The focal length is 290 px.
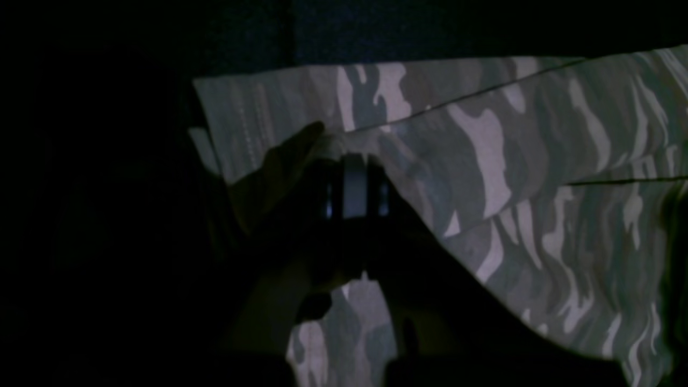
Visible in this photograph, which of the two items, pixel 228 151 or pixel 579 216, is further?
pixel 579 216

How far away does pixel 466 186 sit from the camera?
0.14 metres

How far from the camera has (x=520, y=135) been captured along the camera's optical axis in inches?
5.82

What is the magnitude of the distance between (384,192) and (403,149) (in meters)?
0.06

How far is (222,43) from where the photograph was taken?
0.12 m

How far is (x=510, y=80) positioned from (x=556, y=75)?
2.8cm

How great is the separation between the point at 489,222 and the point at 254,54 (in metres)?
0.14

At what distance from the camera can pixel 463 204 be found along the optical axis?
13.8 centimetres

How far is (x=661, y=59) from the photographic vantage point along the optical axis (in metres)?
0.17

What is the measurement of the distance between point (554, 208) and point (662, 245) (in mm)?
115

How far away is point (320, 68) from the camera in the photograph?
0.409ft

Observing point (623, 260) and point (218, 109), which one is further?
point (623, 260)

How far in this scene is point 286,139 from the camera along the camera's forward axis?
0.400 feet

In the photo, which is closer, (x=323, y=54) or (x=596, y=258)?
(x=323, y=54)

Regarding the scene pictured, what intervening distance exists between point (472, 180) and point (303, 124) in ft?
0.27

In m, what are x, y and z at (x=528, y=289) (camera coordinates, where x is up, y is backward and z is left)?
(-0.052, -0.161, -0.099)

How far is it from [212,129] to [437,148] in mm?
99

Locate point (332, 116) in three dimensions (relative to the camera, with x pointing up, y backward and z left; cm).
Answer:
(3.5, -12.7, 0.7)

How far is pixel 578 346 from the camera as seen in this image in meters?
0.18

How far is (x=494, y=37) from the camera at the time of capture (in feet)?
0.49

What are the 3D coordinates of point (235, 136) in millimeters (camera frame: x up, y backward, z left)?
(24, -117, 46)
